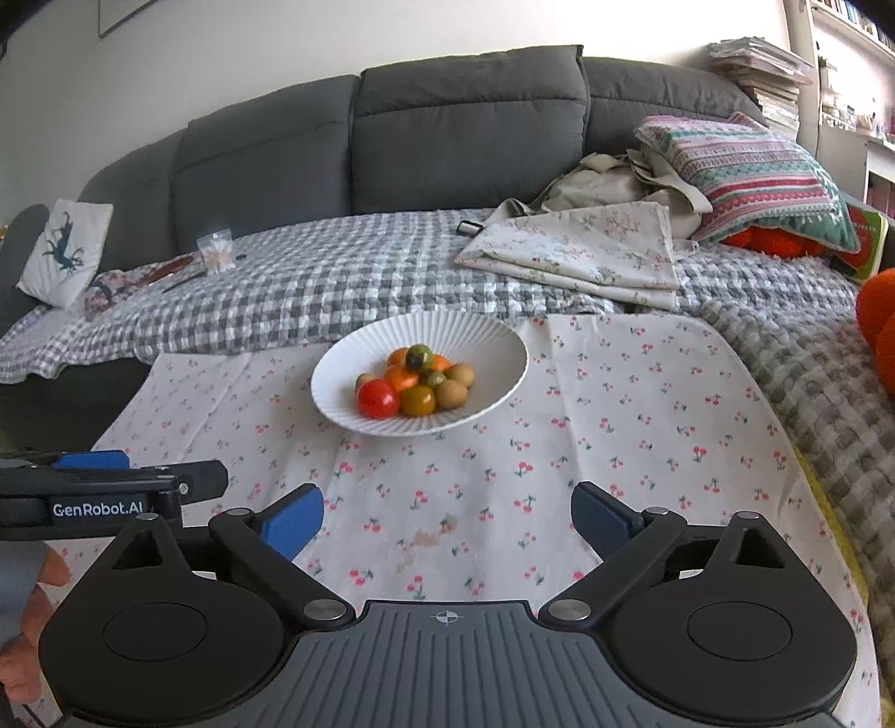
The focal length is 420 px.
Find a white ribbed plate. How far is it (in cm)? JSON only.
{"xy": [476, 340], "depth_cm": 45.0}
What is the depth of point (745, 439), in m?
0.29
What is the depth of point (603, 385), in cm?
39.9
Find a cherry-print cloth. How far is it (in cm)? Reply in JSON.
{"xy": [648, 407], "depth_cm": 36.0}
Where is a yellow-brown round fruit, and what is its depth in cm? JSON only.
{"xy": [452, 395], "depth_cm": 36.7}
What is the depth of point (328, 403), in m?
0.37
